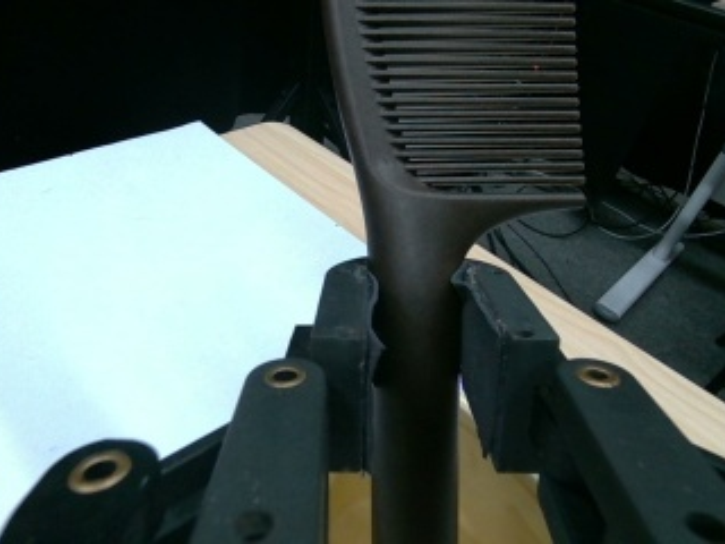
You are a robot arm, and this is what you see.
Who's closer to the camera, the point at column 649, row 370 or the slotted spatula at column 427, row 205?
The slotted spatula at column 427, row 205.
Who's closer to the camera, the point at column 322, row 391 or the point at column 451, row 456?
The point at column 322, row 391.
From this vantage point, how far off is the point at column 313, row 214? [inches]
15.6 inches.
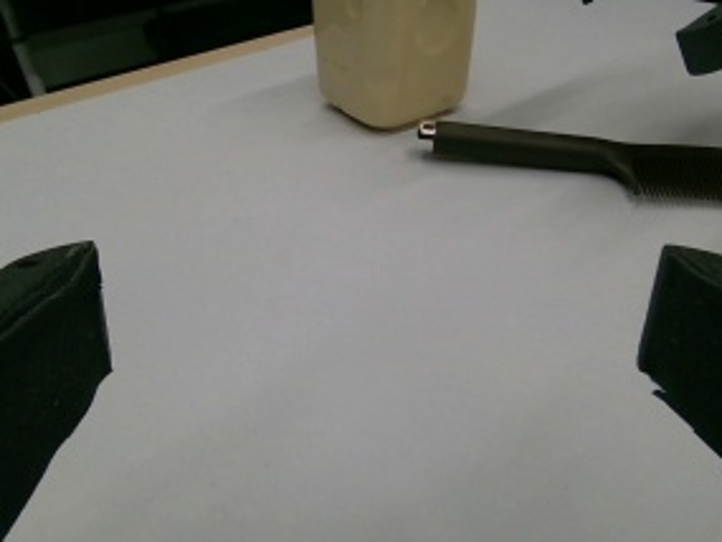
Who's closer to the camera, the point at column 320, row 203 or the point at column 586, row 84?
The point at column 320, row 203.
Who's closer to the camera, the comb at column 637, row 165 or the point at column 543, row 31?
The comb at column 637, row 165.
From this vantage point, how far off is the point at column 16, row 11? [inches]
54.0 inches.
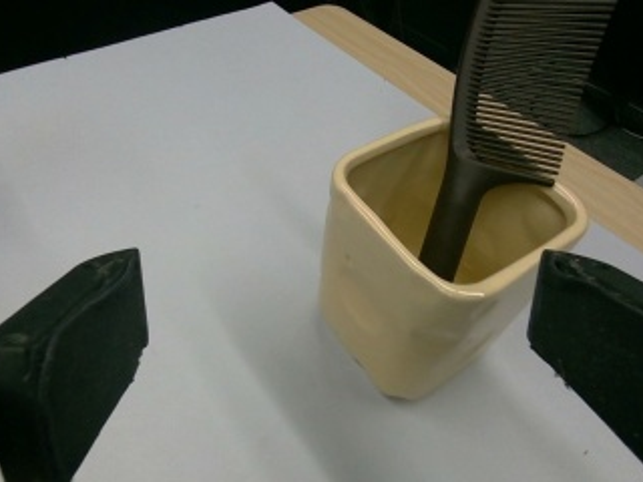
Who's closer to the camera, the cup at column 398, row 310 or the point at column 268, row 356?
The cup at column 398, row 310.
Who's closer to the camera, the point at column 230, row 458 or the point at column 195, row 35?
The point at column 230, row 458.
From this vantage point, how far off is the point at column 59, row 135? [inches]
13.7 inches.
